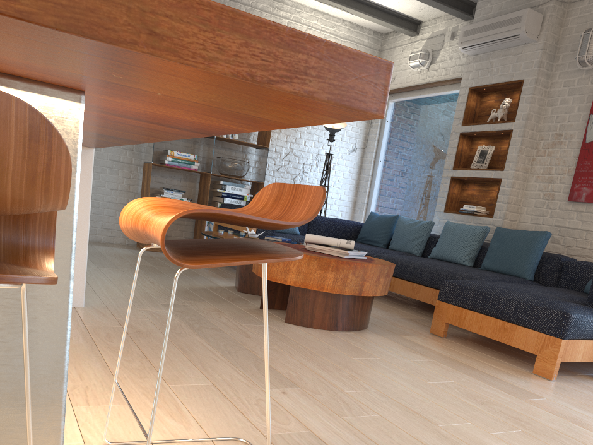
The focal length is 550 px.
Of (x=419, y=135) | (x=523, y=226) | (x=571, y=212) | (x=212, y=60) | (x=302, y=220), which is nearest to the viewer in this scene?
(x=212, y=60)

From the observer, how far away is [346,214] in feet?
25.4

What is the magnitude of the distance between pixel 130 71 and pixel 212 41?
142mm

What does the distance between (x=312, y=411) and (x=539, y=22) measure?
4.62 m

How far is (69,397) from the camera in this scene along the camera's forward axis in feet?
5.67

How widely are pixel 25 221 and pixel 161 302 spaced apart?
2.73 m

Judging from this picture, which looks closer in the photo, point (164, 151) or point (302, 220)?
point (302, 220)

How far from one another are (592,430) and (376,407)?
0.93 m

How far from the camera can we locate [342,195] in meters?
7.67

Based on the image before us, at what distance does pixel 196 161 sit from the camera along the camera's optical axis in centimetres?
633

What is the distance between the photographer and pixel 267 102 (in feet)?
2.68

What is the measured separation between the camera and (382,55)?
7.68 m

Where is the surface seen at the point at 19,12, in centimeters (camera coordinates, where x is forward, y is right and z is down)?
(58, -27, -20)

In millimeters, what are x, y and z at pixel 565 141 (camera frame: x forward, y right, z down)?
(5049, 2361, -695)

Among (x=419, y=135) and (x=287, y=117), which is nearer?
(x=287, y=117)

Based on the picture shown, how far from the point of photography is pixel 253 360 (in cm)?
246

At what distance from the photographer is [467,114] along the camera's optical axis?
19.6 feet

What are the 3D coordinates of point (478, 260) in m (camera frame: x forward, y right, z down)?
(5.05, 1.66, 0.35)

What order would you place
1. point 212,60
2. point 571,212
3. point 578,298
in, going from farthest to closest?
point 571,212 > point 578,298 > point 212,60

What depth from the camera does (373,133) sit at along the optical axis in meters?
7.62

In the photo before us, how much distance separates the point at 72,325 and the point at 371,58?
2286 mm

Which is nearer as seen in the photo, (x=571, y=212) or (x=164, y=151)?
(x=571, y=212)

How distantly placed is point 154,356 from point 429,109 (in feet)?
17.7
